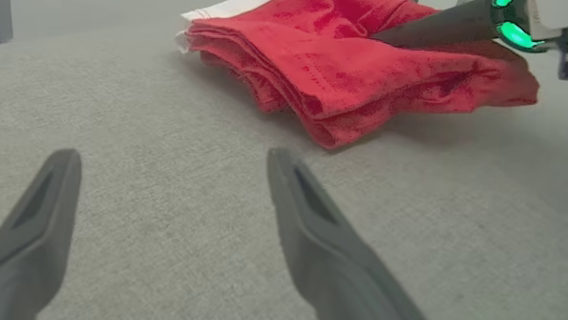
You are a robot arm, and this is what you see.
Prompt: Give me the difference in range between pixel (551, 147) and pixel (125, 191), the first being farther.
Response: 5.3 inches

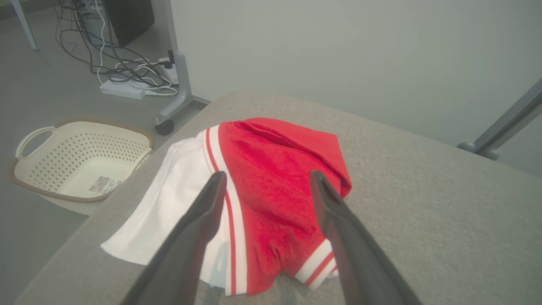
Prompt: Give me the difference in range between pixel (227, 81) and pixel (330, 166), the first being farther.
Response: 21.6 inches

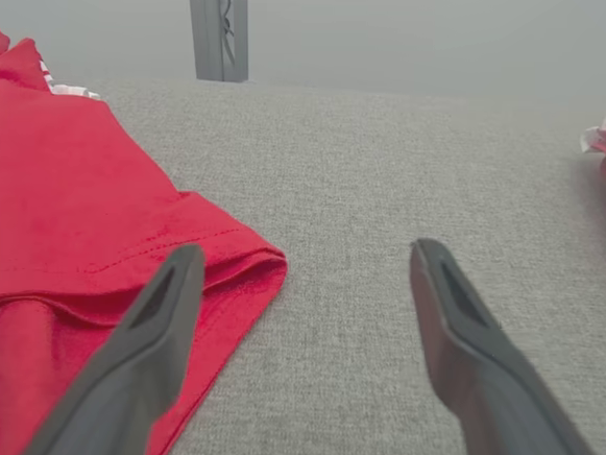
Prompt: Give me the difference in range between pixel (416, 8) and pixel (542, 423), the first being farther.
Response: 21.2 inches

